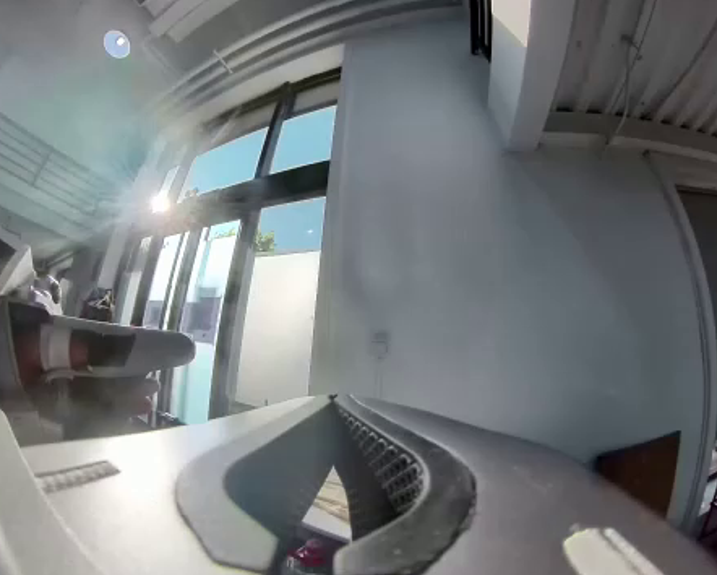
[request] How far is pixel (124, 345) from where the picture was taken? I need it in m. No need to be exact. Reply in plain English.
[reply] The z-distance from the camera to pixel (124, 345) is 0.1 metres.
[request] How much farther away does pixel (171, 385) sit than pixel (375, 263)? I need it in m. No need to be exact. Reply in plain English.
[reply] The extra depth of pixel (171, 385) over pixel (375, 263) is 0.6 metres.
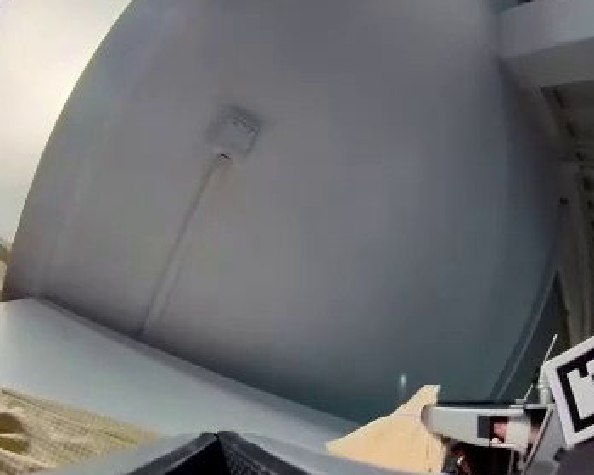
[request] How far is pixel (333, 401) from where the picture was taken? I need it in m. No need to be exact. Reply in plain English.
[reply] The z-distance from the camera to pixel (333, 401) is 0.7 metres.
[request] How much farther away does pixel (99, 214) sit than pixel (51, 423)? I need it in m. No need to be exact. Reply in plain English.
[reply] The extra depth of pixel (99, 214) over pixel (51, 423) is 0.3 metres.
